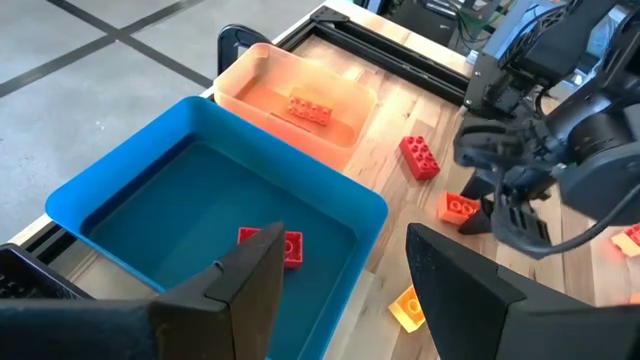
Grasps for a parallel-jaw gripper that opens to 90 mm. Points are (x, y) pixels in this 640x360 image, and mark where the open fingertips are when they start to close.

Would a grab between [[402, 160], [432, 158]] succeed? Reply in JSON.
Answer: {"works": true}

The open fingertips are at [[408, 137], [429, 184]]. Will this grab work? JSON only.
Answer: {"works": true}

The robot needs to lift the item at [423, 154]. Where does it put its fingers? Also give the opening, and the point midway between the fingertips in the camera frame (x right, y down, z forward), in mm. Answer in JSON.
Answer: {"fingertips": [[400, 169], [442, 168]], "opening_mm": 72, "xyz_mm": [144, -21, 465]}

